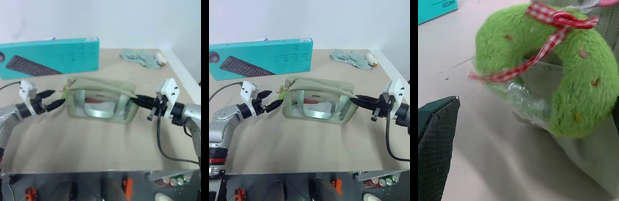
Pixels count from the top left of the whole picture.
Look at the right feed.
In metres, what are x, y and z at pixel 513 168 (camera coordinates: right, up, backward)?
(-0.003, -0.046, -0.159)

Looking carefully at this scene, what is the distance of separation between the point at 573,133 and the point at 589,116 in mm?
11

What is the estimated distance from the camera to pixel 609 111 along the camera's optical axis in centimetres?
9.7

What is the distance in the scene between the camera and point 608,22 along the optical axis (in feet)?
0.34

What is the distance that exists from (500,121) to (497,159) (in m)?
0.04

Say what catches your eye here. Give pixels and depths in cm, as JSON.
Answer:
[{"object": "green plush keychain", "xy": [561, 74], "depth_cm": 10.6}]

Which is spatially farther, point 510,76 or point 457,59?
point 457,59

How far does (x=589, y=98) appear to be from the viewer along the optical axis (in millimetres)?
93

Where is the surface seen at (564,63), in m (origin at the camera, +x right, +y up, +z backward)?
(0.019, 0.016, -0.097)

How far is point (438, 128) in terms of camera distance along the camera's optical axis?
7.9 cm

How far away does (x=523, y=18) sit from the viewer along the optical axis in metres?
0.10

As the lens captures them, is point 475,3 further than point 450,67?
Yes

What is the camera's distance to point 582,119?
0.319ft

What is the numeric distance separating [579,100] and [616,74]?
0.02 m

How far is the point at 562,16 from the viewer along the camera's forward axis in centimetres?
9.4

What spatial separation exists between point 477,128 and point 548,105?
93 mm

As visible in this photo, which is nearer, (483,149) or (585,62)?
(585,62)

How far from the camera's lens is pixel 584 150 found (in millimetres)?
144
